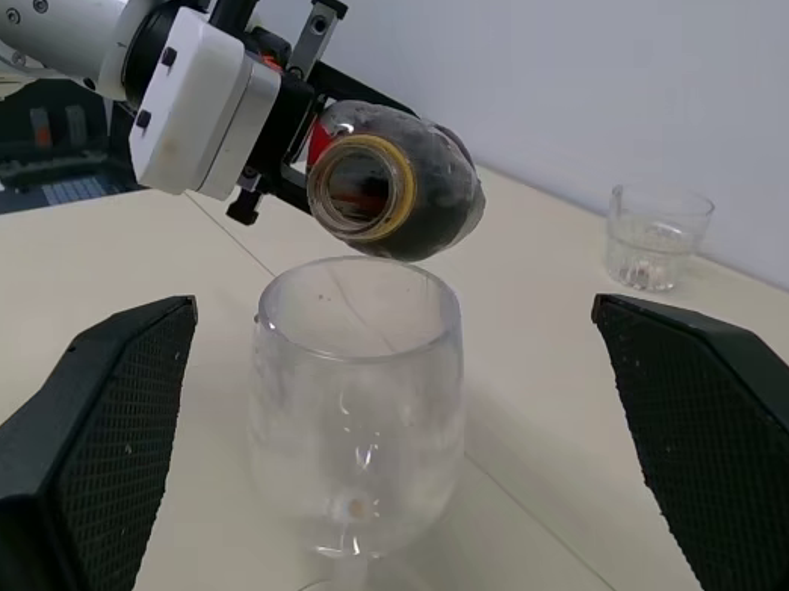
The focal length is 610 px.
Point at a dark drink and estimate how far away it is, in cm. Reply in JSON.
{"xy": [442, 204], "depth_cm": 17.8}
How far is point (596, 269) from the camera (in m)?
0.585
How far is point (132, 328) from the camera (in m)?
0.080
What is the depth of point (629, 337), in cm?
9.2
